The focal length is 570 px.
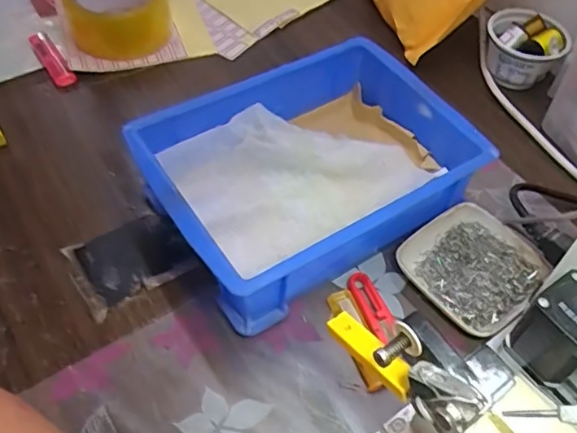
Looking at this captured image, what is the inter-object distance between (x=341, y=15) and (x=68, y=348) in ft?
1.603

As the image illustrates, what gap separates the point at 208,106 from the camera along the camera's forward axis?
468 mm

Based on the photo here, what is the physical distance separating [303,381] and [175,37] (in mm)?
406

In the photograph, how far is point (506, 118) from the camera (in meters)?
0.562

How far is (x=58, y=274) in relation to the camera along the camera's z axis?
449mm

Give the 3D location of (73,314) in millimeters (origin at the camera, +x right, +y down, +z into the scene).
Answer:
(-159, 73, 431)

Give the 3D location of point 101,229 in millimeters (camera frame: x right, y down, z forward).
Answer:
(-155, 10, 481)

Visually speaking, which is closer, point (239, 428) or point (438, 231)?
point (239, 428)

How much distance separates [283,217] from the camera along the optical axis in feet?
1.540

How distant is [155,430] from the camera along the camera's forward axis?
380mm

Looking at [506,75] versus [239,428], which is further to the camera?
[506,75]

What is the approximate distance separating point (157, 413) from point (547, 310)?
258 millimetres

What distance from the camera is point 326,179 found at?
1.625ft

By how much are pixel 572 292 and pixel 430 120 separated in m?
0.217

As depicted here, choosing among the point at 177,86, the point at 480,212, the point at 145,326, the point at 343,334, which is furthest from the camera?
the point at 177,86

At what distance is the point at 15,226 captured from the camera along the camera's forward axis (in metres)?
0.476

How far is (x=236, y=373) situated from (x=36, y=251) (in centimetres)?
18.8

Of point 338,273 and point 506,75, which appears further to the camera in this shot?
point 506,75

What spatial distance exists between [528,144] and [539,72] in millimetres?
88

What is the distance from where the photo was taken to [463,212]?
466 millimetres

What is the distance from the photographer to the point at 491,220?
1.526 ft

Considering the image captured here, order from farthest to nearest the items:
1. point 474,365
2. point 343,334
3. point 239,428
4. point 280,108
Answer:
1. point 280,108
2. point 239,428
3. point 343,334
4. point 474,365

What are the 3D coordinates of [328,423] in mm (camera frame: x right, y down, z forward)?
(27, 140, 383)
